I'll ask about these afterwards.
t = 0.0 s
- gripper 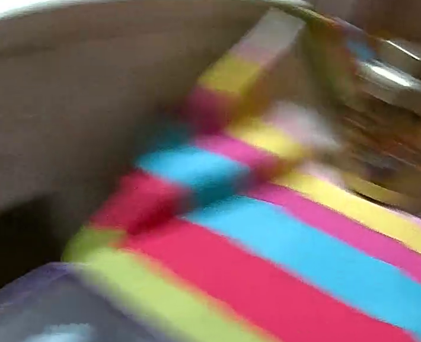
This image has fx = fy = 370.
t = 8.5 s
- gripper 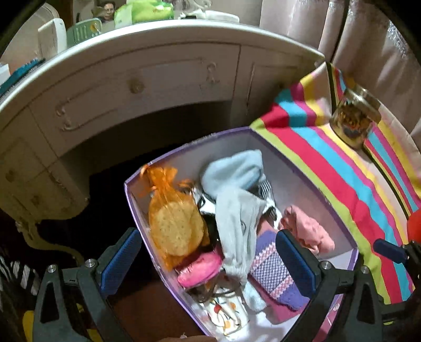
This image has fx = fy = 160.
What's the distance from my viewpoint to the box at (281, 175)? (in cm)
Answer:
27.3cm
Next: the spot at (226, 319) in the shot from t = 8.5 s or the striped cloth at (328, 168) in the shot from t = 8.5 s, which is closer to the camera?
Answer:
the spot at (226, 319) in the shot from t = 8.5 s
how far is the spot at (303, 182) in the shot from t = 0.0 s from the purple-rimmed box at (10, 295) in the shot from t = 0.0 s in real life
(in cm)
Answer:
30.6cm
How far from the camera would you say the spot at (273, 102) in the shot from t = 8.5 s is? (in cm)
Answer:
32.3cm
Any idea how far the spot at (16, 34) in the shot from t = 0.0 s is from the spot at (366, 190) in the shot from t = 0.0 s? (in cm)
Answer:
37.8cm
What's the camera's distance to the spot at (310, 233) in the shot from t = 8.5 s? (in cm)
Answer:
19.3cm
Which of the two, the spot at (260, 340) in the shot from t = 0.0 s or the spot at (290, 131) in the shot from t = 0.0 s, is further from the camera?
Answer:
the spot at (290, 131) in the shot from t = 0.0 s
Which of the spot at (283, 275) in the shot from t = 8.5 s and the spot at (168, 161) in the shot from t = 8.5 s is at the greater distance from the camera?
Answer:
the spot at (168, 161) in the shot from t = 8.5 s
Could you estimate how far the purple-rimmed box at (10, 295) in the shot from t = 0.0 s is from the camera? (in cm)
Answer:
22.7cm
